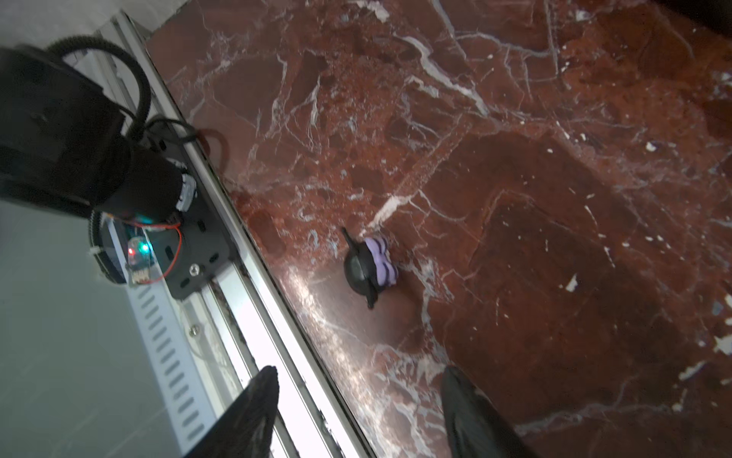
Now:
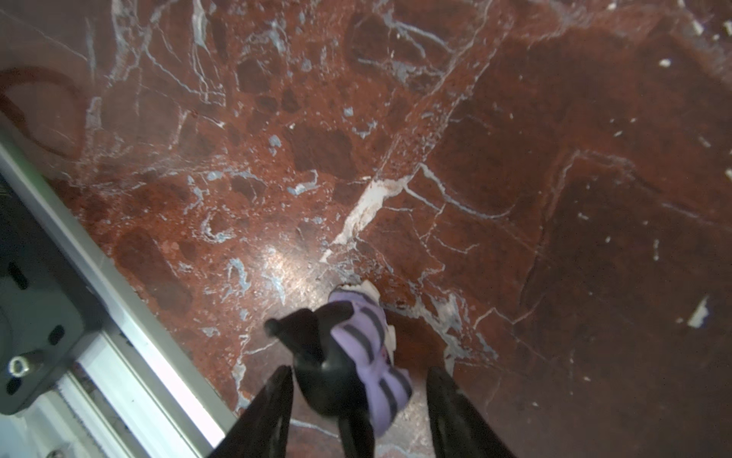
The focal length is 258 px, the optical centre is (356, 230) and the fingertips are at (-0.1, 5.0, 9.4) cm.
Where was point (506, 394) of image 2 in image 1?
[458, 320]
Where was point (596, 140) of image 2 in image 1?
[513, 185]
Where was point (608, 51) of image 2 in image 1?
[520, 143]
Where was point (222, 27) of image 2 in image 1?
[325, 118]
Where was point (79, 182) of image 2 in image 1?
[238, 183]
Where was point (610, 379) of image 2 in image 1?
[520, 317]
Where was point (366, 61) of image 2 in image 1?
[395, 138]
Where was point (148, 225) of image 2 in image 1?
[270, 209]
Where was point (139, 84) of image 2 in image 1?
[279, 140]
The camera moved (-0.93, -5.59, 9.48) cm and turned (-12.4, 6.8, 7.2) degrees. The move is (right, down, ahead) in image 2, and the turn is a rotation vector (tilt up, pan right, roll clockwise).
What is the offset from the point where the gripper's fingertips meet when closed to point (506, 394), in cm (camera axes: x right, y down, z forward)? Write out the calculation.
Match in image 1: (458, 320)
Lens distortion: small
Without the rotation = (458, 320) rotated by (12.4, -6.8, -7.2) degrees = (427, 248)
Parallax in y = 248 - 394 = -146 px
Pixels from centre = 248 - 230 = 18 px
Depth = (focal length * move down - pixels from centre * move ahead) / parallax = (258 * (-5.59) - 18 * 9.48) / (-146) = (-1442.22 - 170.64) / (-146) = -1612.86 / (-146) = 11.0 cm
Right of the camera ≈ 6.4 cm
Down from the camera ≈ 6.6 cm
From the fingertips = (right, down, depth) - fingertips = (6.4, 6.6, 11.0) - (-0.1, 5.0, 9.4) = (6.5, 1.6, 1.6) cm
Between the fingers? no
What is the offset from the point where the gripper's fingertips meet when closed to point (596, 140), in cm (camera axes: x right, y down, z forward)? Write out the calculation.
Match in image 1: (513, 185)
Lens distortion: small
Without the rotation = (513, 185) rotated by (12.4, -6.8, -7.2) degrees = (473, 111)
Parallax in x = 473 - 596 = -123 px
Pixels from centre = 473 - 356 = 117 px
Depth = (focal length * move right - pixels from centre * move ahead) / parallax = (258 * (-0.93) - 117 * 9.48) / (-123) = (-239.94 - 1109.16) / (-123) = -1349.1 / (-123) = 11.0 cm
Right of the camera ≈ 10.3 cm
Down from the camera ≈ -3.6 cm
From the fingertips = (right, down, depth) - fingertips = (10.3, -3.6, 11.0) - (-0.1, 5.0, 9.4) = (10.4, -8.6, 1.6) cm
Between the fingers? no
